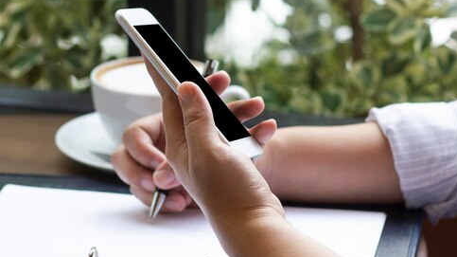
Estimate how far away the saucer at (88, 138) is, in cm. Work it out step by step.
Endpoints: (54, 142), (113, 142)
Real span ≈ 4.7 cm
Apparent span = 113 - 54 = 59 px
Focal length ≈ 1340 px
Depth = focal length × real span / apparent span = 1340 × 4.7 / 59 = 106.7 cm
